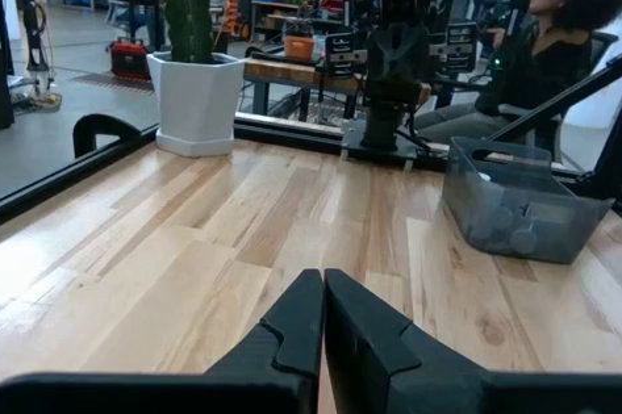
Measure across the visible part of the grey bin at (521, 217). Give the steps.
True size ≈ 20.2 cm
Edge pixels: (443, 189), (605, 214)
Size in pixels = √((605 − 443)² + (214 − 189)²) = 164 px
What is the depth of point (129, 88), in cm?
489.2
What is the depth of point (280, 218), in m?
0.510
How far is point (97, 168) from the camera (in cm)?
57.9
